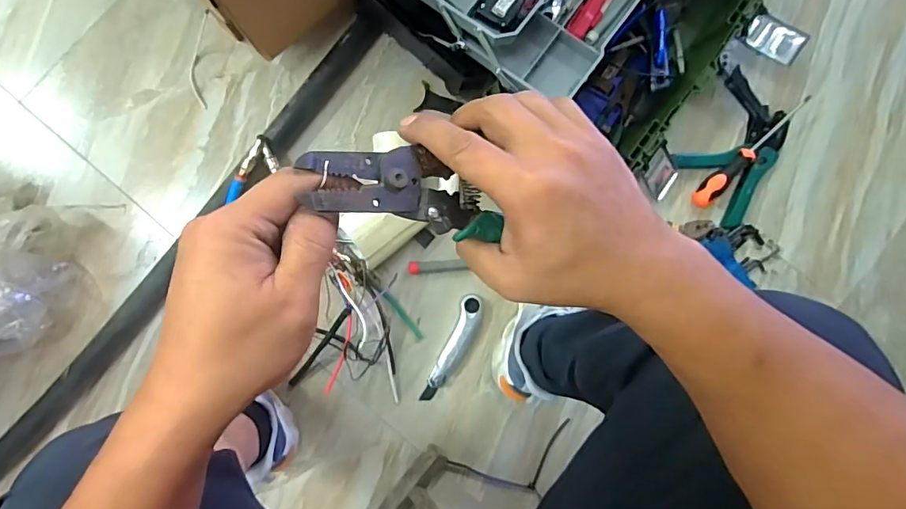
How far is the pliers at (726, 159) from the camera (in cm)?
78.1
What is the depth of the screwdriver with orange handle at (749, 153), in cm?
77.1
